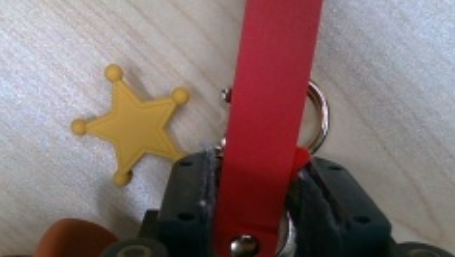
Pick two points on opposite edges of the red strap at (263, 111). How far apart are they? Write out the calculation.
Actual size ≈ 1.4 cm
Edges: (232, 107), (300, 117)
Size in the image = √((300 − 232)² + (117 − 107)²) = 69 px
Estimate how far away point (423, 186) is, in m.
0.108
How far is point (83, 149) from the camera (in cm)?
10.9
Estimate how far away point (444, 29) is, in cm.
10.0
